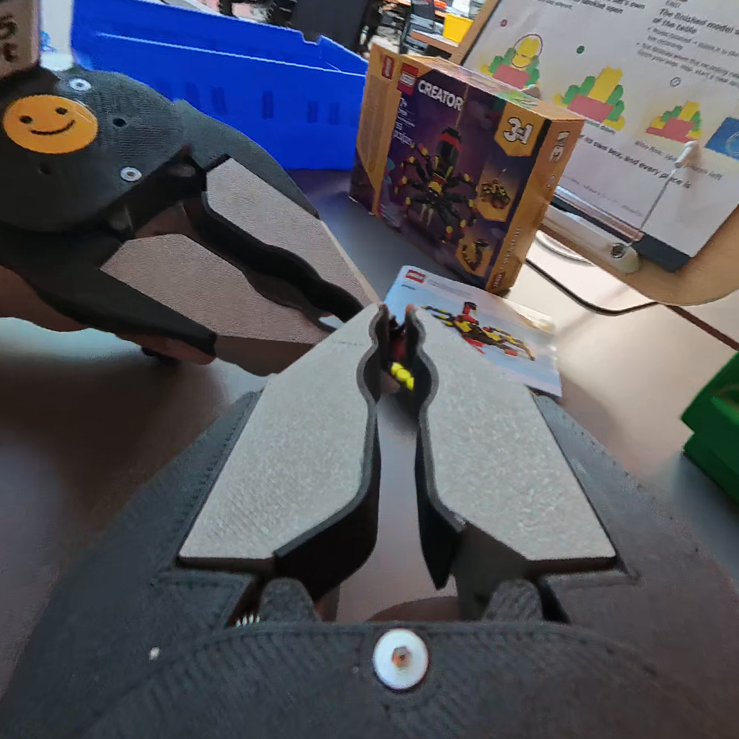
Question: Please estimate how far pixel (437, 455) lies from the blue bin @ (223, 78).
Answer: ~0.439 m.

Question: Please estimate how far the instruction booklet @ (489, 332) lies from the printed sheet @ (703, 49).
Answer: ~0.261 m.

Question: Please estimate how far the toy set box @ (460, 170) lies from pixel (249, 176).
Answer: ~0.226 m.

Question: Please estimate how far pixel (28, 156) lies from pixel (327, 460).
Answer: ~0.143 m.

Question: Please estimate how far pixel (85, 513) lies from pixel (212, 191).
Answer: ~0.134 m.

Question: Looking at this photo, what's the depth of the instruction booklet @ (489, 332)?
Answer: ~0.329 m.

